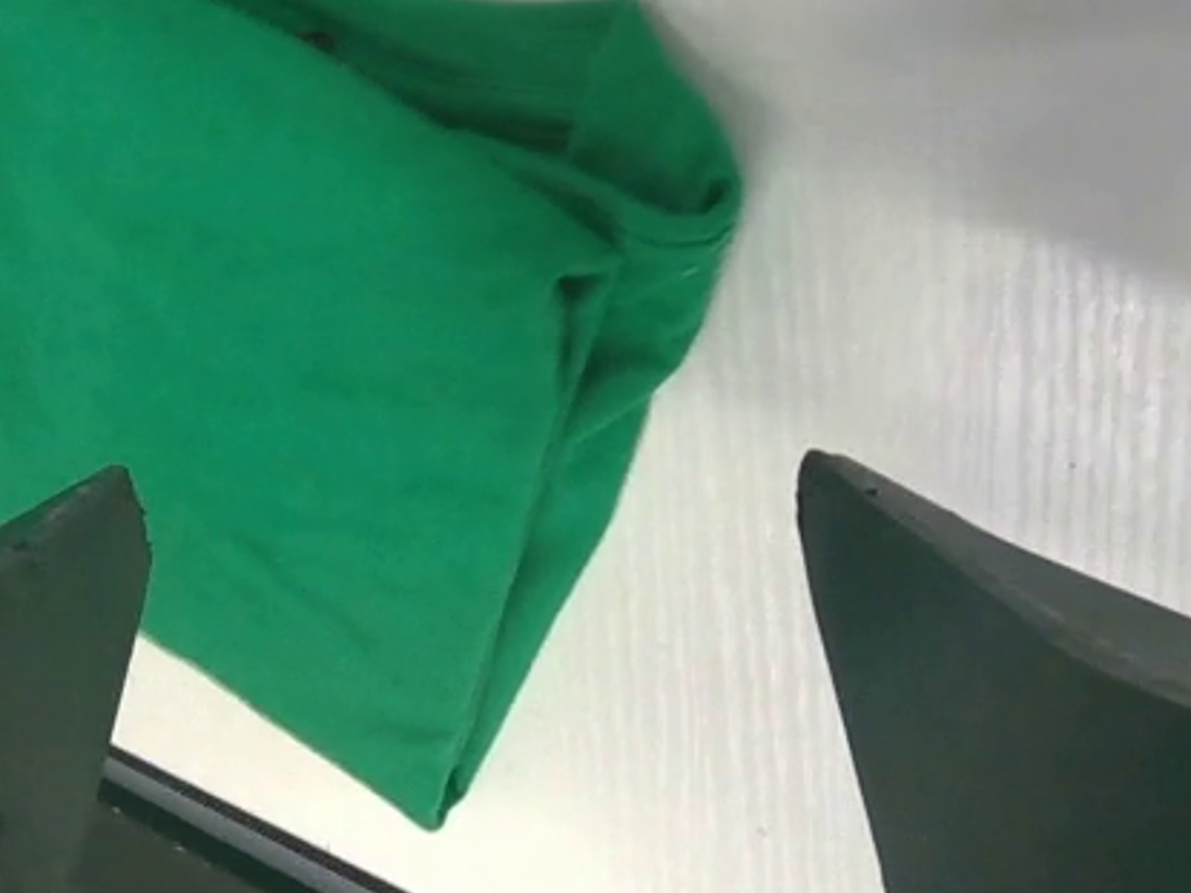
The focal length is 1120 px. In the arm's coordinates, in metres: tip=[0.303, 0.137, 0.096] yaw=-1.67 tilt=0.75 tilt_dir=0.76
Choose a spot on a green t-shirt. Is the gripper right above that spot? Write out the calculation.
Green t-shirt: pixel (225, 282)
Where the gripper would land: (724, 286)
Error right in the image ≈ -0.123 m
Error up in the image ≈ -0.020 m
Image right, in the arm's axes = (cos(yaw), sin(yaw)) = (cos(-1.67), sin(-1.67)) = (-0.099, -0.995)
Image up, in the arm's axes = (-sin(yaw), cos(yaw)) = (0.995, -0.099)
Move = error right × image right + error up × image up = -0.123 × (-0.099, -0.995) + (-0.020) × (0.995, -0.099) = (-0.008, 0.124) m
Goal = tip + move = (0.303, 0.137) + (-0.008, 0.124) = (0.295, 0.261) m
Length of the move = √((-0.008)² + 0.124²) = 0.124 m
Lined up (within 0.02 m)? 0.124 ≥ 0.02, so no
